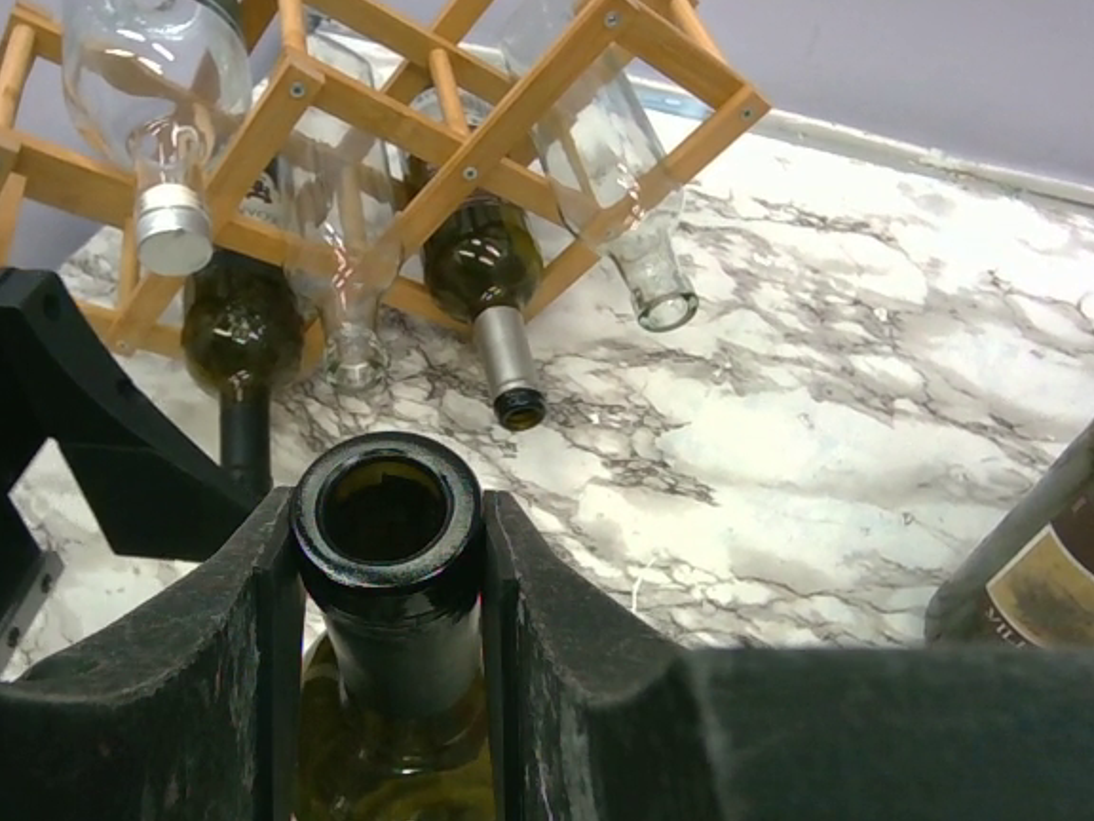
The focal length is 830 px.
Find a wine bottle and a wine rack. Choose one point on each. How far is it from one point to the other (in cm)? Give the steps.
Wine bottle: pixel (244, 322), depth ≈ 48.3 cm
Wine rack: pixel (629, 0), depth ≈ 38.1 cm
Gap across the image ≈ 24.5 cm
Depth gap = 48.3 - 38.1 = 10.2 cm
Total distance = sqrt(gap across the image^2 + depth gap^2) = sqrt(24.5^2 + 10.2^2) = 26.5 cm
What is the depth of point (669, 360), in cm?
54.6
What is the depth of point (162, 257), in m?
0.371
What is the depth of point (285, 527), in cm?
12.6
